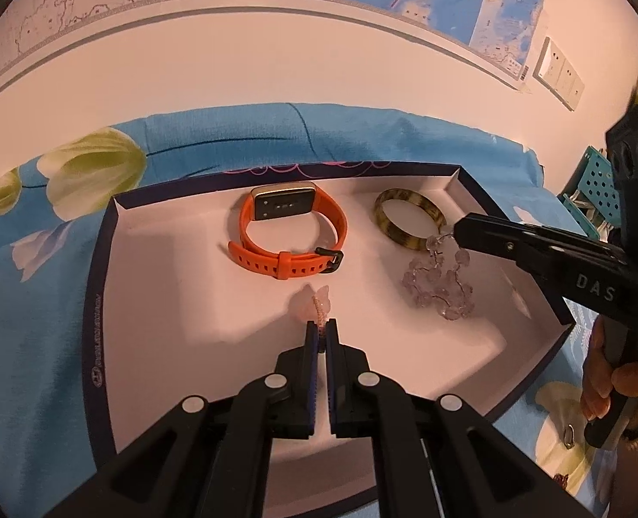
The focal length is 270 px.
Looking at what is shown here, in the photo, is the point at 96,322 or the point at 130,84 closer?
the point at 96,322

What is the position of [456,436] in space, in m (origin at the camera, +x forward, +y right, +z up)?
(0.051, 0.036, -0.046)

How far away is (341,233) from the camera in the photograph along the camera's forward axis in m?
0.161

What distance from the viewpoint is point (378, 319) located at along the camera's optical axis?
0.145m

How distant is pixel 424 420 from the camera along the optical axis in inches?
2.55

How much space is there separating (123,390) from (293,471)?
9.0cm

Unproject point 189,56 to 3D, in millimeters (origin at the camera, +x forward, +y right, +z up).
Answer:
(152, -106, 166)

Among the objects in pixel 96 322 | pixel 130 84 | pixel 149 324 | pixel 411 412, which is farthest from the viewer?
pixel 130 84

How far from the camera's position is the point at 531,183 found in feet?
1.157

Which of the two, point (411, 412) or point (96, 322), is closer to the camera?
point (411, 412)

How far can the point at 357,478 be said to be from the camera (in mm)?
91

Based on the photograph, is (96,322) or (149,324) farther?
(149,324)

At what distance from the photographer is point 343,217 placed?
165 mm

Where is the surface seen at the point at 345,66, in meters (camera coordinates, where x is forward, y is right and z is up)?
(0.206, 0.026, 0.185)

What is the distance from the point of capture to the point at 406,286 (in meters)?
0.162

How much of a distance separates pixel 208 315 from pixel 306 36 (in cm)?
23.3

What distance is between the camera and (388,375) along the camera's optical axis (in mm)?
126

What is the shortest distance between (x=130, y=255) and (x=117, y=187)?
104 mm

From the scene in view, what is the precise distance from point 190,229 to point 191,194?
0.023m

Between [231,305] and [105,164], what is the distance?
18.2 centimetres

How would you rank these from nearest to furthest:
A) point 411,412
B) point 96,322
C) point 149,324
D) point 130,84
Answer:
1. point 411,412
2. point 96,322
3. point 149,324
4. point 130,84

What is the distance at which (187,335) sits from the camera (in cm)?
11.9

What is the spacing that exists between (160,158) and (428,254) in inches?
9.15
